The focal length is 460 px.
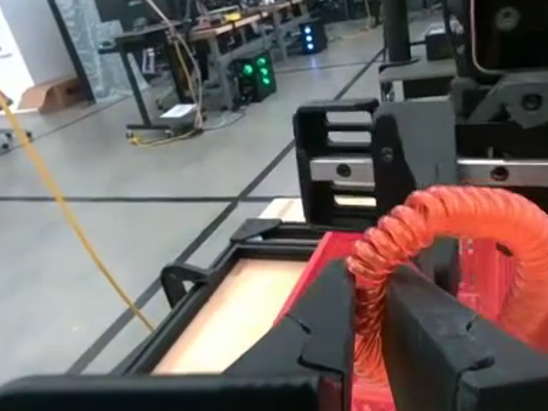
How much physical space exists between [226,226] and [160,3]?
261.5 cm

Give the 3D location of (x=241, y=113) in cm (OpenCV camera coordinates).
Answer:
(-30.8, -89.2, 454.5)

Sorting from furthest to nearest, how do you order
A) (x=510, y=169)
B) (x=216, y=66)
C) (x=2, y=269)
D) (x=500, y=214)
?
(x=216, y=66) → (x=2, y=269) → (x=510, y=169) → (x=500, y=214)

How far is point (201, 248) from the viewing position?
245.3 centimetres

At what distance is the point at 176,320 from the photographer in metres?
0.559

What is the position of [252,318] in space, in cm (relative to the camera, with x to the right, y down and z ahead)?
(-2.3, 13.1, 54.7)

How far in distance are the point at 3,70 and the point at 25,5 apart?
81.1cm

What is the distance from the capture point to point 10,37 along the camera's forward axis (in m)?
5.648

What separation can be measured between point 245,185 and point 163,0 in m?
2.224

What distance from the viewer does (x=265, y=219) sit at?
2.345 feet

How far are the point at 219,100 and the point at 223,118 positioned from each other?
1.011 feet

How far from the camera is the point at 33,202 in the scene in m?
3.594

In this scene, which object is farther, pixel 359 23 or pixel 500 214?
pixel 359 23

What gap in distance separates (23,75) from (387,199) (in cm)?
661.7

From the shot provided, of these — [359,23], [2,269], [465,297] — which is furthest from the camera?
[359,23]

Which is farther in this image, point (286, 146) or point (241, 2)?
point (241, 2)

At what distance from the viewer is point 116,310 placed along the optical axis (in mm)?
2149

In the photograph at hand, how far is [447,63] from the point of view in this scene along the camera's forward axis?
87.8 cm

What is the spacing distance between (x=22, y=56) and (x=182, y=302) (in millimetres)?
6190

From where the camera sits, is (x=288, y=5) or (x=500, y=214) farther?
(x=288, y=5)

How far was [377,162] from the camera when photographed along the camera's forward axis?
0.160 m

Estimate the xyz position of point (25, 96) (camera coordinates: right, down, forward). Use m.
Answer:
(-3.000, -1.326, 5.898)

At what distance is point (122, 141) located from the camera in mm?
4527
